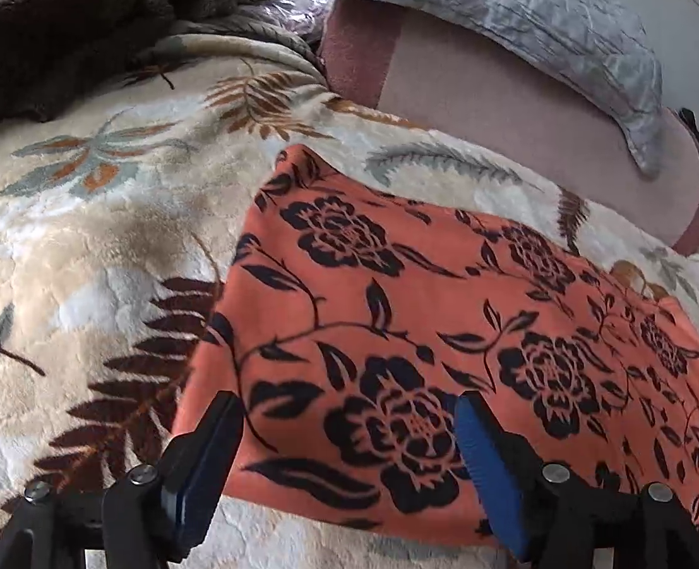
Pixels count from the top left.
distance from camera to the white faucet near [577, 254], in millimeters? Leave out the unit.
no white faucet visible

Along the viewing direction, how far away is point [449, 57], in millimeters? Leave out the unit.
441

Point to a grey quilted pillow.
[487, 1]

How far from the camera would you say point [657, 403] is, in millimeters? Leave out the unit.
218

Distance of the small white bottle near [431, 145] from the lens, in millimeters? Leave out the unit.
not in view

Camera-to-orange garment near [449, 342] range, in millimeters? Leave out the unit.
200

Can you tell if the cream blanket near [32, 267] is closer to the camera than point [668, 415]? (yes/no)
yes

